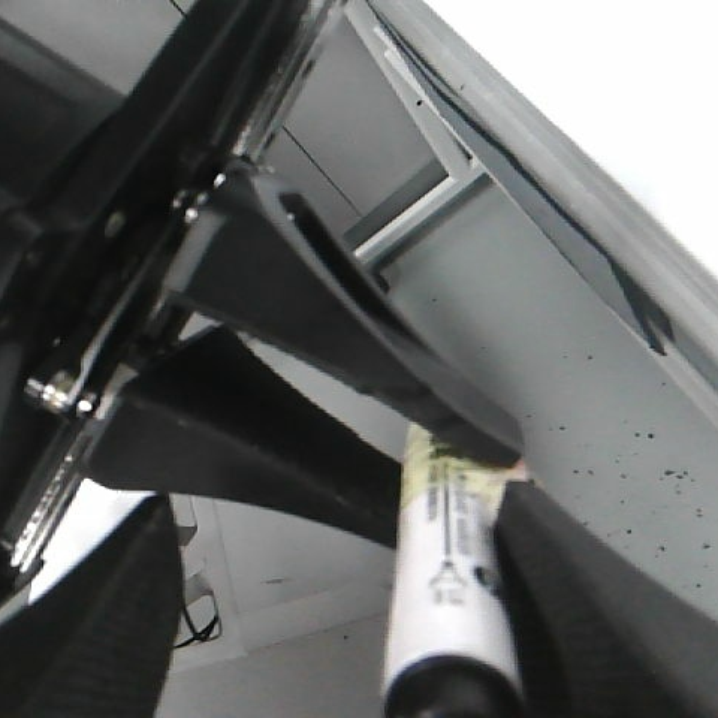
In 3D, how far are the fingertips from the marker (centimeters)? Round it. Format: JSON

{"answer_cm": 3}

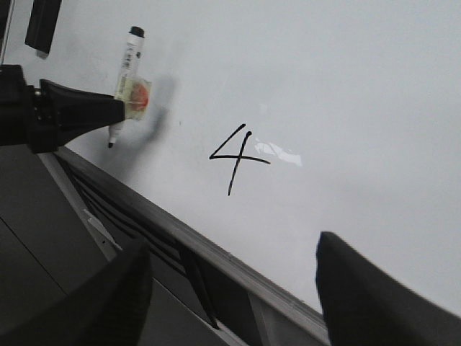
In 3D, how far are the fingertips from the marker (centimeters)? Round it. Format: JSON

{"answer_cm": 30}

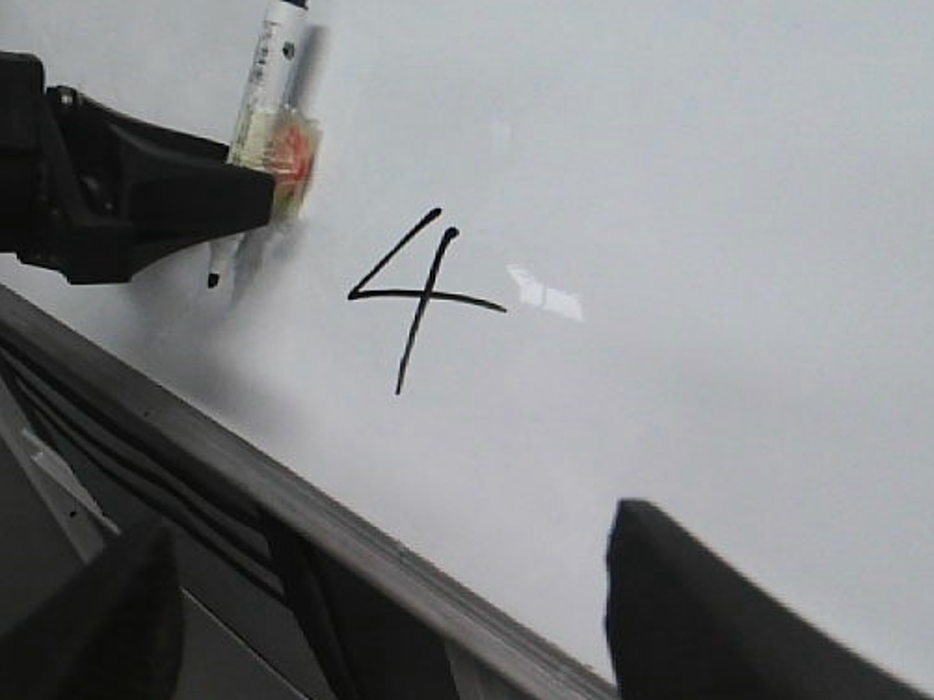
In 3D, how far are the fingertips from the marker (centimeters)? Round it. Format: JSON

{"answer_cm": 29}

